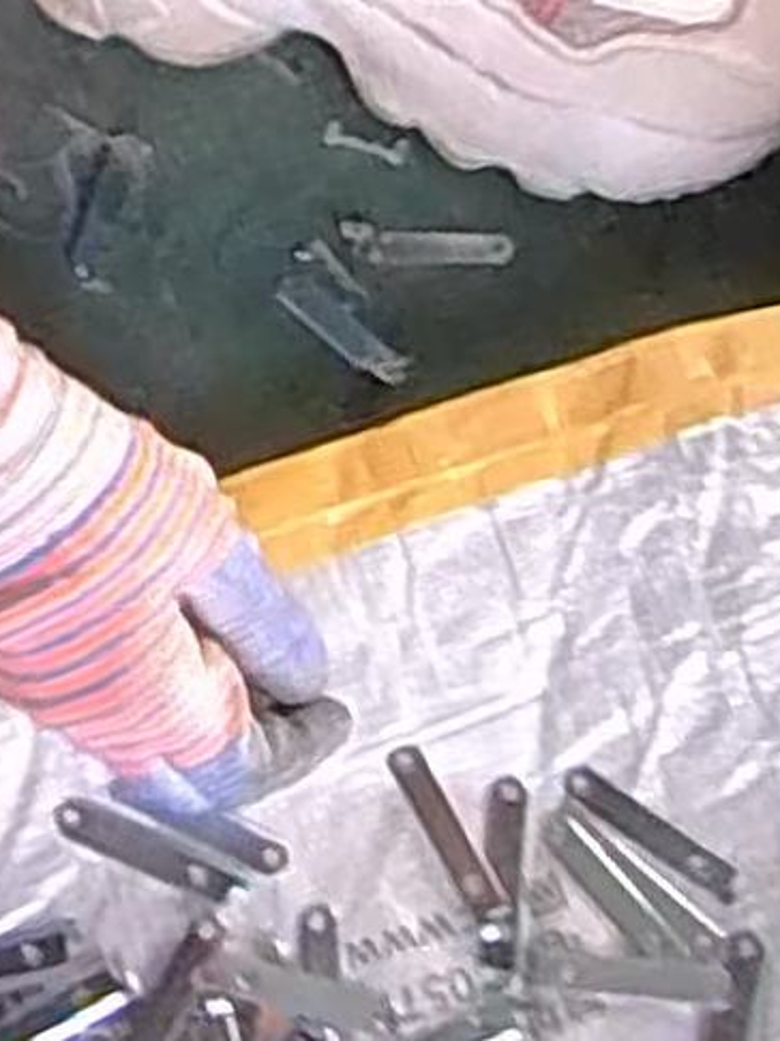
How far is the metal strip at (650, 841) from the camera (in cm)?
45.4
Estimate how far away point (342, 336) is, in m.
0.509
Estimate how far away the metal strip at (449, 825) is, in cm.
45.5
